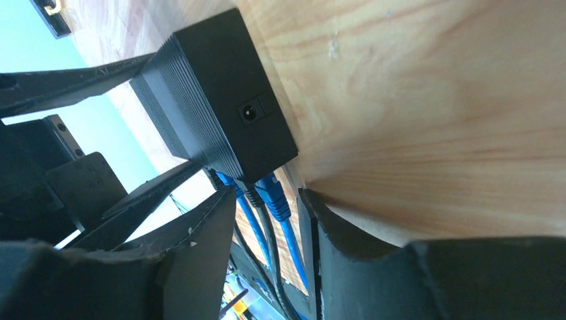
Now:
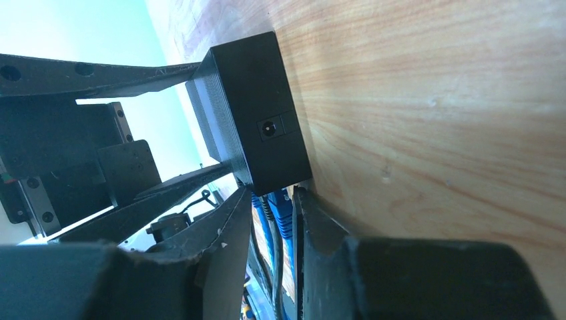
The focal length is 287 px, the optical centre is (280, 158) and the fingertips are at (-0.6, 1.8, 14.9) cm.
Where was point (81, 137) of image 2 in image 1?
[19, 161]
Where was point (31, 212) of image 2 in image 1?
out of view
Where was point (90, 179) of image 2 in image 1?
[43, 207]
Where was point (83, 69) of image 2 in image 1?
[2, 82]
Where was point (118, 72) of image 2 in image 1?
[49, 79]
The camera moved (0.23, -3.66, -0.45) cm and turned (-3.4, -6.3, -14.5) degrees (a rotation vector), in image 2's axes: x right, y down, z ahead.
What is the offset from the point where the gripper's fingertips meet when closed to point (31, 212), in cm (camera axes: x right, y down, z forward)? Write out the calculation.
Match in image 1: out of view, so can't triangulate
Depth ≈ 15.1 cm
Right of the camera ≈ -13.3 cm
Down from the camera ≈ 2.9 cm
Offset = (right, down, depth) - fingertips = (-13.3, 2.9, 15.1) - (-0.6, 1.8, 14.9) = (-12.7, 1.1, 0.2) cm
Between the fingers? no
